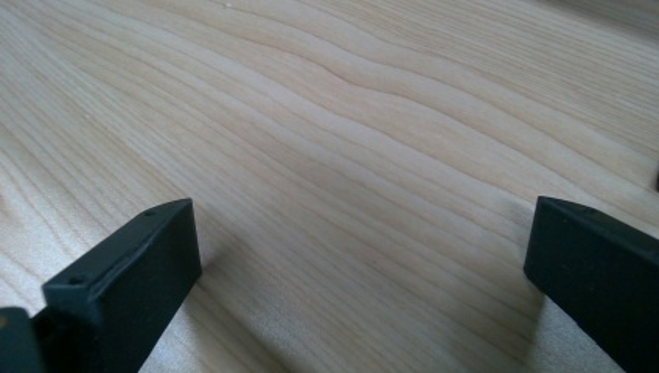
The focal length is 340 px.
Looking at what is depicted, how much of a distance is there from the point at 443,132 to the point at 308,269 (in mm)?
73

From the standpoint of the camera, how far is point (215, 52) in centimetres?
15.0

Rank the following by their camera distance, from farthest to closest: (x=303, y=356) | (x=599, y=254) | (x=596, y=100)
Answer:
(x=596, y=100), (x=303, y=356), (x=599, y=254)

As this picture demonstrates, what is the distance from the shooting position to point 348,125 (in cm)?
13.1

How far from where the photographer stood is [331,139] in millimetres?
128

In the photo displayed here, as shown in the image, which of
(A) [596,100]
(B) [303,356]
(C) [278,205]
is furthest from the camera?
(A) [596,100]

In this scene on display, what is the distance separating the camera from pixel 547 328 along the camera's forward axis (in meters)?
0.098

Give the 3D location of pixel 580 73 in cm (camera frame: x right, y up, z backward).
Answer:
(10.7, 4.8, -14.3)

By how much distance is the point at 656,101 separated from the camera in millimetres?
136

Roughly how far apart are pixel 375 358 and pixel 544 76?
13.2 centimetres

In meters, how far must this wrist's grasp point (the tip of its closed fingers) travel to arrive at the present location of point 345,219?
0.006

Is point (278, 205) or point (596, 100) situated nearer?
point (278, 205)

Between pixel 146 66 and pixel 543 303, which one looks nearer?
pixel 543 303

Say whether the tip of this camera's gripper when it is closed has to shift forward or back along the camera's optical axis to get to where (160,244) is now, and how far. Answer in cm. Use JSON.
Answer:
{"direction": "back", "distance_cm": 4.2}

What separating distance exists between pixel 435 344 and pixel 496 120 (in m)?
0.087

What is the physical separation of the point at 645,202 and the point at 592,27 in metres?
0.091

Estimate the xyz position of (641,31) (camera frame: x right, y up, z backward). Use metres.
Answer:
(0.143, 0.071, -0.155)

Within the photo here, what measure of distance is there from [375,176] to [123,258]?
0.270 ft

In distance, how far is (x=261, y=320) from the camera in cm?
9.9

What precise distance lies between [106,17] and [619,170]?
0.229m

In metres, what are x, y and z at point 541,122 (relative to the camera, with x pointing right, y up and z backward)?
(0.083, 0.025, -0.132)

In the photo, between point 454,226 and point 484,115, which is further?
point 484,115

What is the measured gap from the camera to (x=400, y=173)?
121 millimetres

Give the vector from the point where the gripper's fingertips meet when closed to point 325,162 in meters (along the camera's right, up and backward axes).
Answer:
(-0.010, 0.015, -0.011)

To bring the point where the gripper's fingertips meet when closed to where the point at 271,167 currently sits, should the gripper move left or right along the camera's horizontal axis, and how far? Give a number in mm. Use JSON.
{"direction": "left", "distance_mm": 30}

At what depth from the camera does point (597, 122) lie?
131mm

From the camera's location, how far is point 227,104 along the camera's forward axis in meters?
0.136
